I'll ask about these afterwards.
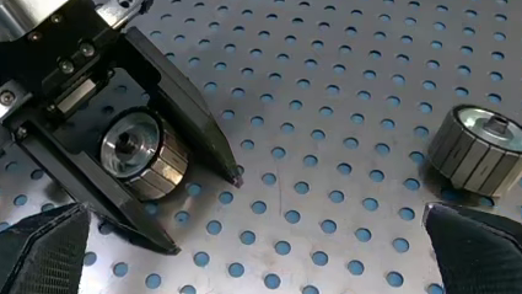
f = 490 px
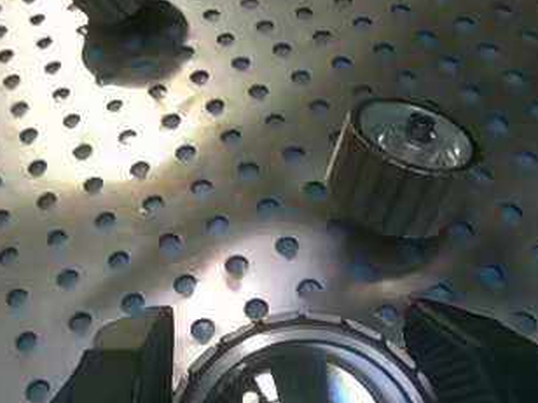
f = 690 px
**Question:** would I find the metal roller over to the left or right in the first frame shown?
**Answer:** right

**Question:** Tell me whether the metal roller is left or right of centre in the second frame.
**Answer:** right

